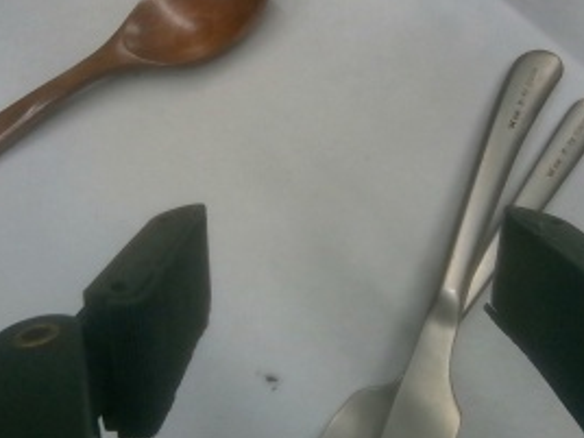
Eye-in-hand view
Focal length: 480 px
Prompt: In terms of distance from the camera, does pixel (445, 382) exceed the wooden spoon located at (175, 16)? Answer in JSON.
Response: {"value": false}

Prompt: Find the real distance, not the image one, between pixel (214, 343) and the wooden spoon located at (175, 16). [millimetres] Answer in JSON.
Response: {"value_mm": 122}

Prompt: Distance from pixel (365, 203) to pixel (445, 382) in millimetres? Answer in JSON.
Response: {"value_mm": 66}

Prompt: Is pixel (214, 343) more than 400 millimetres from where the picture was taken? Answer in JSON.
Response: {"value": false}

